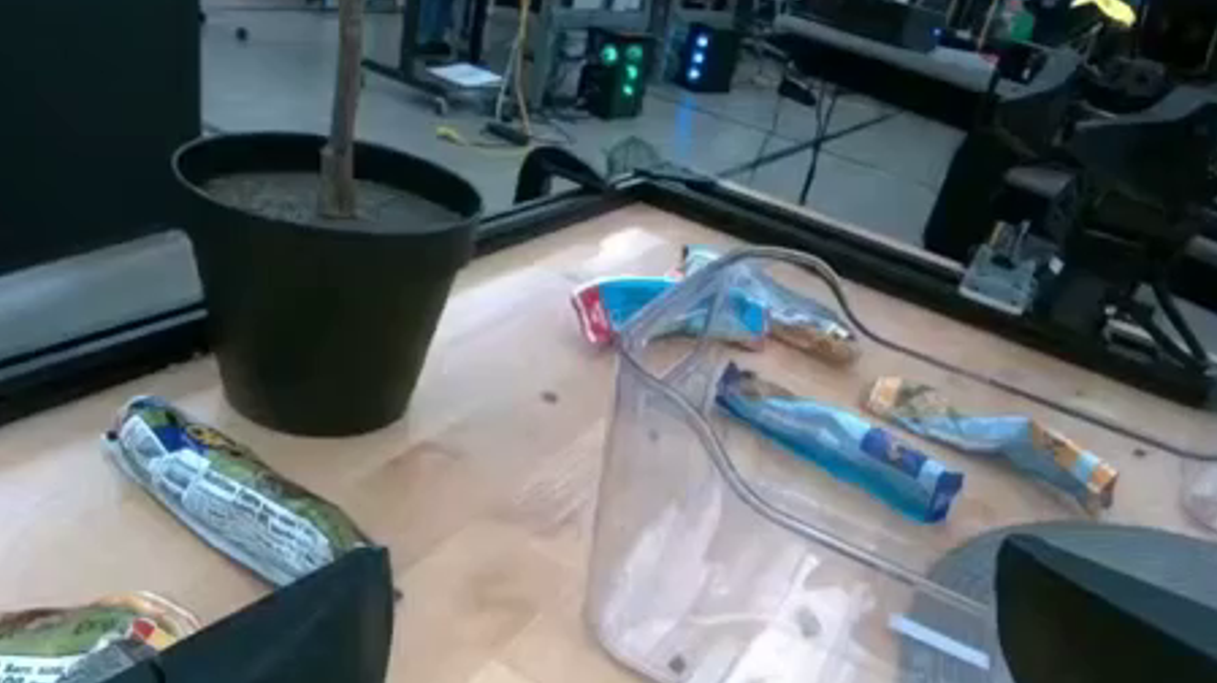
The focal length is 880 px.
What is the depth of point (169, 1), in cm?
228.5
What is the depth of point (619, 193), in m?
0.747
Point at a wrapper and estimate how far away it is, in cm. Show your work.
Pixel: (811, 429)
Edges: (721, 376), (949, 503)
Size in the image = √((949 - 721)² + (503 - 376)²) = 261 px
Real size ≈ 13.2 cm
Depth = focal length × real size / size in the image = 880 × 13.2 / 261 = 44.5 cm
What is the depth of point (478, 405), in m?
0.436
